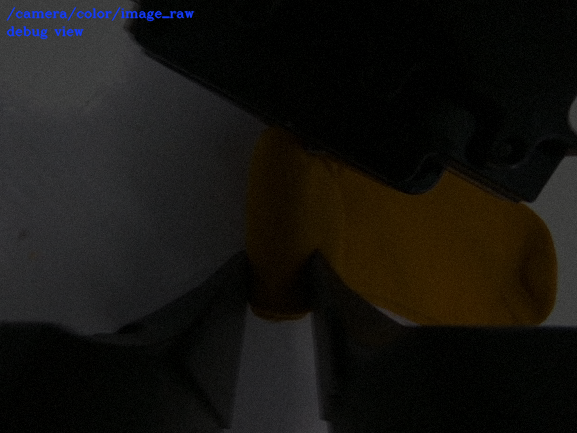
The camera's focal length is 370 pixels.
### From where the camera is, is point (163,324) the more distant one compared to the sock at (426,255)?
nope

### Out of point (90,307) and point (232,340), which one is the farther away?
point (90,307)

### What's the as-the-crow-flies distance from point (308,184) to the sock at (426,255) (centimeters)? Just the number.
9.2

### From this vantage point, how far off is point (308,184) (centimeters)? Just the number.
12.7

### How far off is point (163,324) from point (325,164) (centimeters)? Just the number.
8.0

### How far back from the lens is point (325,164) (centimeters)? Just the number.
13.4

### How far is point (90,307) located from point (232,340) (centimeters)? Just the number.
5.5

